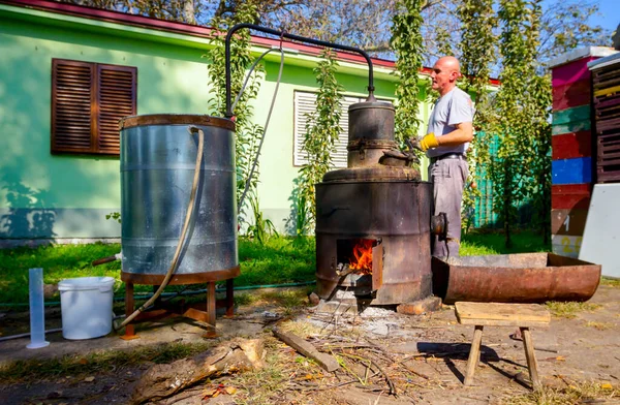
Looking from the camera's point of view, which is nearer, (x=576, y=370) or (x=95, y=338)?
(x=576, y=370)

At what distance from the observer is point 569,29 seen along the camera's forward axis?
21609mm

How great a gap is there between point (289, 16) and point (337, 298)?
48.9ft

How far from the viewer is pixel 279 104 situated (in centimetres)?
892

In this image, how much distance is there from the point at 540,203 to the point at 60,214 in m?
7.99

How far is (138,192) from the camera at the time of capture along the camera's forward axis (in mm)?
3166

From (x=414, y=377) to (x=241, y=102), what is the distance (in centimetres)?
551

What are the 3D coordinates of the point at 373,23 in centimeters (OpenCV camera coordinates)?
(266, -750, 1902)

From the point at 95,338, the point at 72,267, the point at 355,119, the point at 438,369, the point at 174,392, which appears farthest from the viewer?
the point at 72,267

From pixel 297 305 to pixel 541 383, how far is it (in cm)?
219

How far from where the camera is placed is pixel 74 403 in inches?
85.7

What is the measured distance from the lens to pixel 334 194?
155 inches

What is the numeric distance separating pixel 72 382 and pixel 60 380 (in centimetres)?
9

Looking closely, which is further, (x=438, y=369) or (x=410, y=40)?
(x=410, y=40)

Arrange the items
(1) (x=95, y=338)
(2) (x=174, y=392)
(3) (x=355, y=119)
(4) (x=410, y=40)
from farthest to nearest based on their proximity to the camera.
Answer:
(4) (x=410, y=40), (3) (x=355, y=119), (1) (x=95, y=338), (2) (x=174, y=392)

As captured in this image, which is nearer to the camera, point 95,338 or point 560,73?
point 95,338

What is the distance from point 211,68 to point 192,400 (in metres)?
6.03

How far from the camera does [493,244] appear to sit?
8023 millimetres

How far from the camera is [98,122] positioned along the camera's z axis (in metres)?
7.43

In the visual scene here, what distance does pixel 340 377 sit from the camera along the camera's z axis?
252 centimetres

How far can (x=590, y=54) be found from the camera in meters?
5.88

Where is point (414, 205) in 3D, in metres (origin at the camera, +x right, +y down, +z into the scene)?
(0.90, 0.02, 3.89)

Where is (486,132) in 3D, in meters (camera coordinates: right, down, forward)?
(3.22, -1.27, 8.31)
